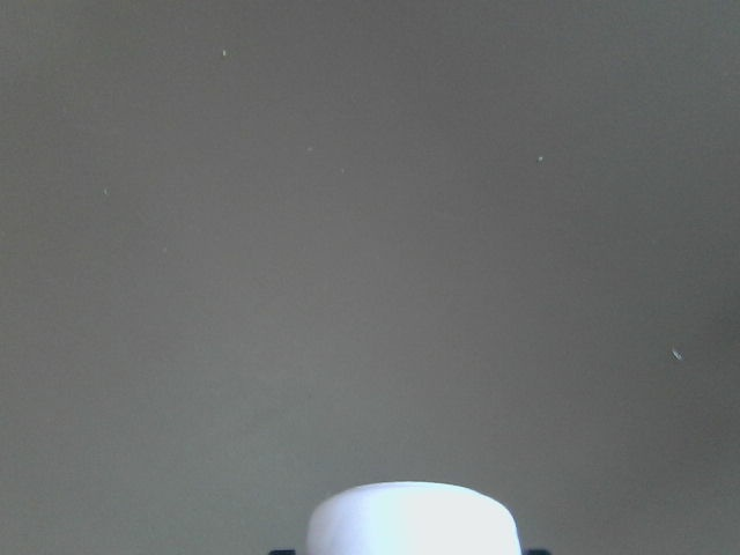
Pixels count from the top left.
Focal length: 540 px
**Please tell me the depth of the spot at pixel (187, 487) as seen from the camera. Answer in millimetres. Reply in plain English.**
Close to 418 millimetres.

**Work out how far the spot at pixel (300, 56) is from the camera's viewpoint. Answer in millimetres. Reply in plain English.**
The spot at pixel (300, 56) sits about 256 millimetres away.

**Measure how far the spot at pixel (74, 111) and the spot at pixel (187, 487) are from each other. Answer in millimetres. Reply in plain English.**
Roughly 287 millimetres.

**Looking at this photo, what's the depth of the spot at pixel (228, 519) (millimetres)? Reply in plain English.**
It's 438 millimetres away.

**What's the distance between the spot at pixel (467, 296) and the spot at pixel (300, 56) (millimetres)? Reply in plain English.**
About 165 millimetres, straight-line.

